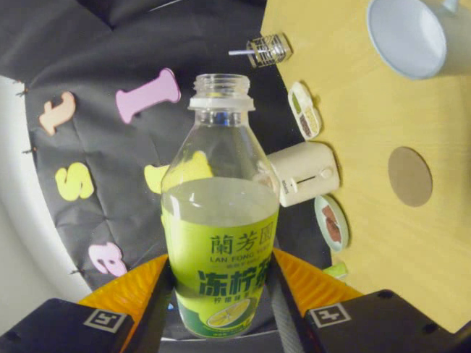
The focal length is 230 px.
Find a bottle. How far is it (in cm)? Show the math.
Position in the image: (221, 186)
Opposite edges: (162, 205), (278, 205)
Apparent size = 278 − 162 = 116 px
Actual size ≈ 5.7 cm
Distance = focal length × actual size ÷ apparent size = 230 × 5.7 ÷ 116 = 11.3 cm
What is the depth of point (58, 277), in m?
1.18
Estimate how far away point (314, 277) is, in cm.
9.9
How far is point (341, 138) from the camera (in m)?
0.55
